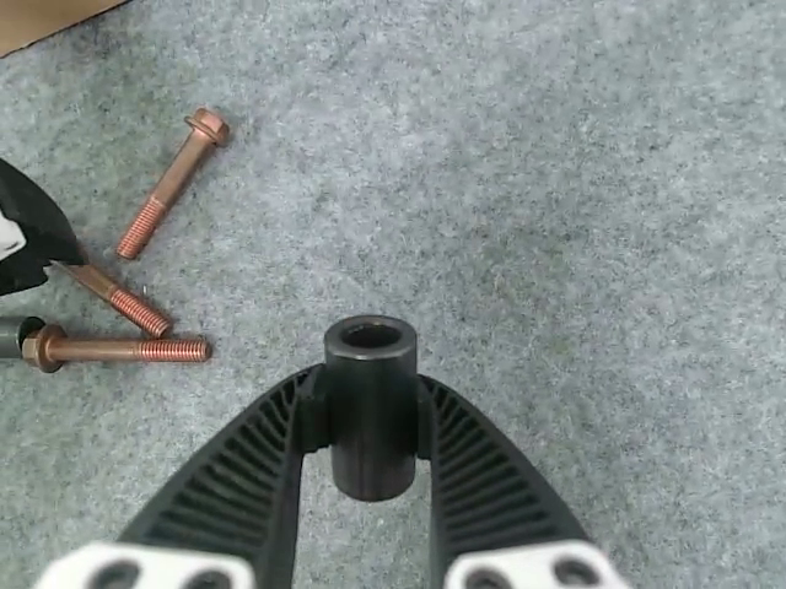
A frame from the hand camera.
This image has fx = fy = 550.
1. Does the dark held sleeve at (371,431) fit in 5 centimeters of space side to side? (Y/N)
Y
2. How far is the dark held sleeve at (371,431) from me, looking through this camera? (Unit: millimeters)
approx. 119 millimeters
